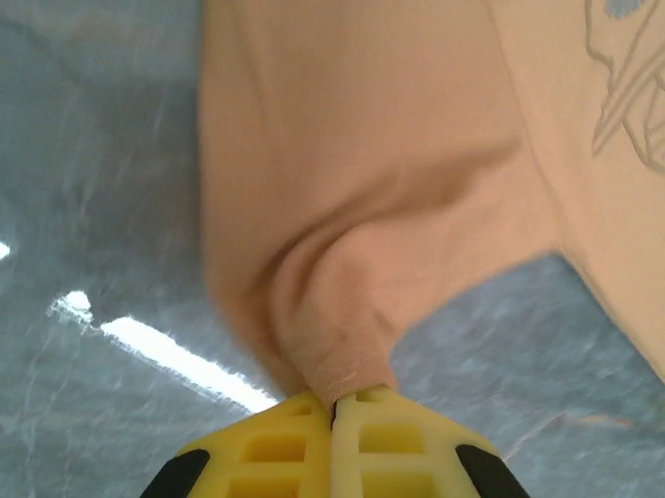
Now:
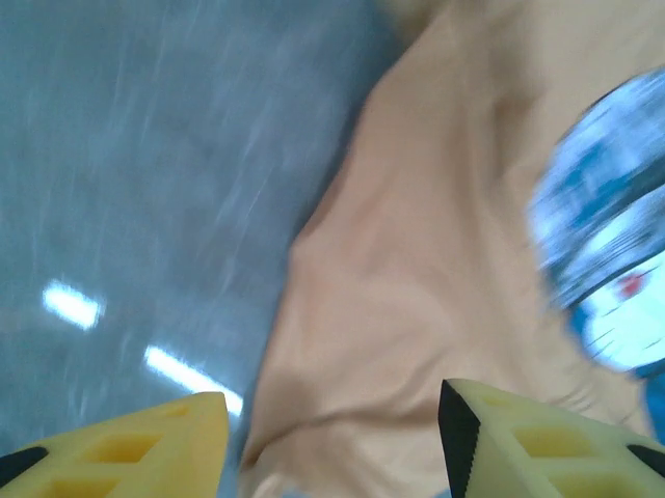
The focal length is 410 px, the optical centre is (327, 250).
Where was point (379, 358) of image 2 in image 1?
[480, 181]
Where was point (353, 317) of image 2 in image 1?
[462, 118]
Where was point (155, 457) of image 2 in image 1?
on the gripper
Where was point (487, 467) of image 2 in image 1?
on the gripper
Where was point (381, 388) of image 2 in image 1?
[475, 222]
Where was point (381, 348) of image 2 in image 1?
[484, 167]
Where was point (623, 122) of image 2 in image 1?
out of view
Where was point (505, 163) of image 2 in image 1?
out of view
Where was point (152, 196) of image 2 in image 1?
out of view
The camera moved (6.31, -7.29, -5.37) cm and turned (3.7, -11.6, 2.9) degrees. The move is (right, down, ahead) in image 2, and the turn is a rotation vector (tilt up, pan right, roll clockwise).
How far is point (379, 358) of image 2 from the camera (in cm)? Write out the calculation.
In image 1: (480, 181)
Lens distortion: small
Without the rotation = (480, 181) rotated by (-3.7, 11.6, -2.9) degrees = (578, 192)
Parallax in x = 578 - 379 = 199 px
Pixels from centre = 578 - 327 = 251 px
Depth = (focal length · move right - pixels from centre · move ahead) / parallax = (410 · 6.31 - 251 · (-5.37)) / 199 = (2587.1 - (-1347.87)) / 199 = 3934.97 / 199 = 19.8 cm
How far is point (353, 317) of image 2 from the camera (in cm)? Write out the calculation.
In image 1: (462, 118)
Lens distortion: small
Without the rotation = (462, 118) rotated by (-3.7, 11.6, -2.9) degrees = (551, 127)
Parallax in x = 551 - 353 = 198 px
Pixels from centre = 551 - 327 = 224 px
Depth = (focal length · move right - pixels from centre · move ahead) / parallax = (410 · 6.31 - 224 · (-5.37)) / 198 = (2587.1 - (-1202.88)) / 198 = 3789.98 / 198 = 19.1 cm
